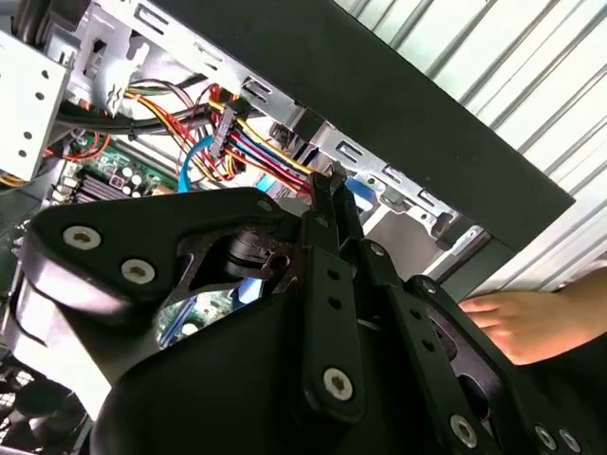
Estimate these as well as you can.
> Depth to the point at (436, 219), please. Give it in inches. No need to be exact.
It's about 8in away.
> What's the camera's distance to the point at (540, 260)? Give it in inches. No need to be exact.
Looks like 16in.
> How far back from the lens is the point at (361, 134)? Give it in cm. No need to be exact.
The camera is 16cm from the point at (361, 134).
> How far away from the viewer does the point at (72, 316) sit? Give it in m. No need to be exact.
Its depth is about 0.07m.
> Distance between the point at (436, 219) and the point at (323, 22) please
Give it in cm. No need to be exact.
Looks like 11cm.
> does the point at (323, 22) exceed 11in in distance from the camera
no
